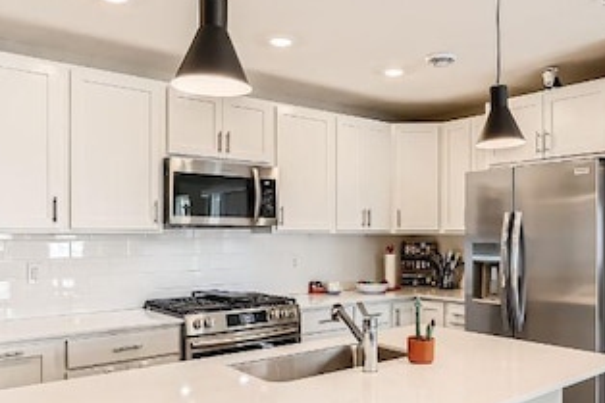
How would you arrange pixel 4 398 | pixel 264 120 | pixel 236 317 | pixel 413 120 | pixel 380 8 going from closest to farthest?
pixel 4 398 < pixel 380 8 < pixel 236 317 < pixel 264 120 < pixel 413 120

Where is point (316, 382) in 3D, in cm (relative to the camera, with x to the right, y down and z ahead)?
(5, 61, 186)

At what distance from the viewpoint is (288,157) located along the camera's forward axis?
4.18m

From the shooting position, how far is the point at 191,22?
3.11m

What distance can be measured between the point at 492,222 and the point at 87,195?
8.15 ft

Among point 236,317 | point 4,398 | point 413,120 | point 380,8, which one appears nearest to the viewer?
point 4,398

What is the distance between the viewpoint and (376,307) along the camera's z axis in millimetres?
4252

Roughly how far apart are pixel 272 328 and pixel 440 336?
4.29 feet

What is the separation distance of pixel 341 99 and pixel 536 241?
2.12 m

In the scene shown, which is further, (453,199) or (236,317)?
(453,199)

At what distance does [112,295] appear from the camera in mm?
3755

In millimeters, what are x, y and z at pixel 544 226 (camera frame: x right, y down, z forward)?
(1478, 152, 3301)

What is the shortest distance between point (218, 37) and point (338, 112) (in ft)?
10.7

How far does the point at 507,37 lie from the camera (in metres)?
3.13

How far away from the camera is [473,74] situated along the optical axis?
12.9 feet

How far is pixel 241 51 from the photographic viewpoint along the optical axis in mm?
3514

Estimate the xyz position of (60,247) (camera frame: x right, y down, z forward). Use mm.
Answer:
(-1434, 294, 3627)

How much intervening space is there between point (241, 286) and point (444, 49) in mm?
2198

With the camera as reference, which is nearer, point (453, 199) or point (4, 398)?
point (4, 398)

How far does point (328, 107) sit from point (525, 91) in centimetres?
160

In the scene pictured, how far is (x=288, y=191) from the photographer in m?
4.17

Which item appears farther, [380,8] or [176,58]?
[176,58]

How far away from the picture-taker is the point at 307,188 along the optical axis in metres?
4.27
